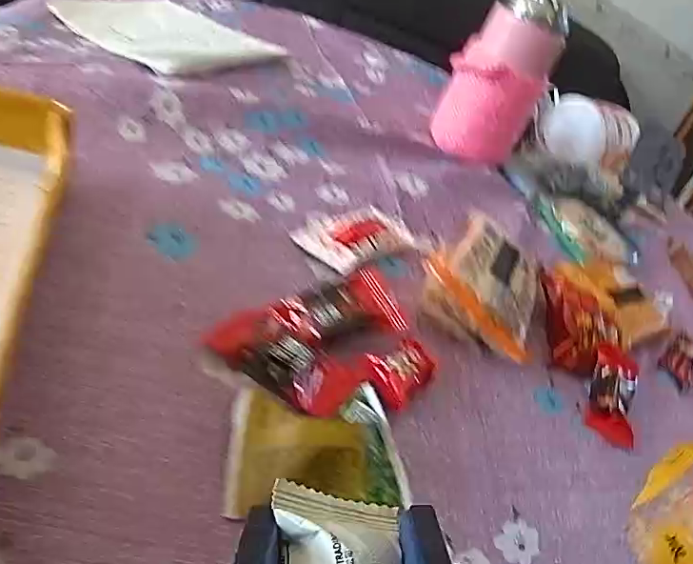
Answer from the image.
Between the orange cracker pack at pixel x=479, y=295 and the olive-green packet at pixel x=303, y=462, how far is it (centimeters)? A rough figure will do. 15 centimeters
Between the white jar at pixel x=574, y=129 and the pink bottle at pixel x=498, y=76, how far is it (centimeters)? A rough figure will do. 21 centimeters
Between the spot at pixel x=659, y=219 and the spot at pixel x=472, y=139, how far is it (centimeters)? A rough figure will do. 32 centimeters
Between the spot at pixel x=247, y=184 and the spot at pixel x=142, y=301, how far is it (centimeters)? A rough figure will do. 13 centimeters
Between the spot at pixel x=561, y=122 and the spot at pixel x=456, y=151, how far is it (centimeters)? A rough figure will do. 21 centimeters
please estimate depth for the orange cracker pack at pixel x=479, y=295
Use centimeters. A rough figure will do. 31 centimeters
